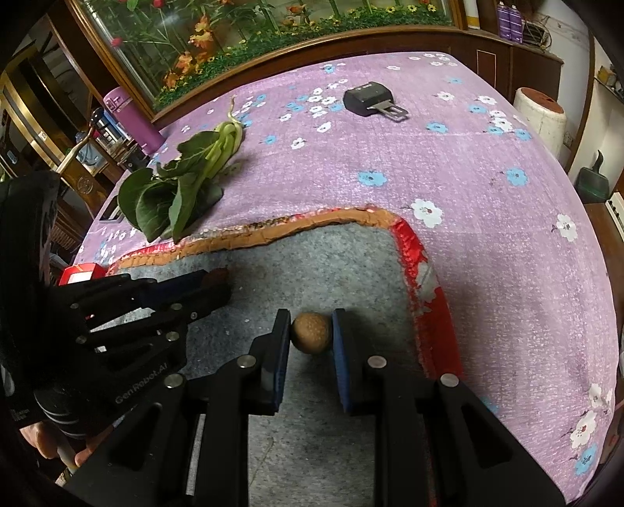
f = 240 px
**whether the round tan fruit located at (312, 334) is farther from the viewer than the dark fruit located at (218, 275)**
No

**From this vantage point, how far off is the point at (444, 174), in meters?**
0.163 m

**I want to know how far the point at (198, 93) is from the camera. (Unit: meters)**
0.961 m

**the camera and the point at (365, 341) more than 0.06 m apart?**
Yes

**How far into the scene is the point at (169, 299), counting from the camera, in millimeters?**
128 mm

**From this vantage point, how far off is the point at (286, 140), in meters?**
0.260 m

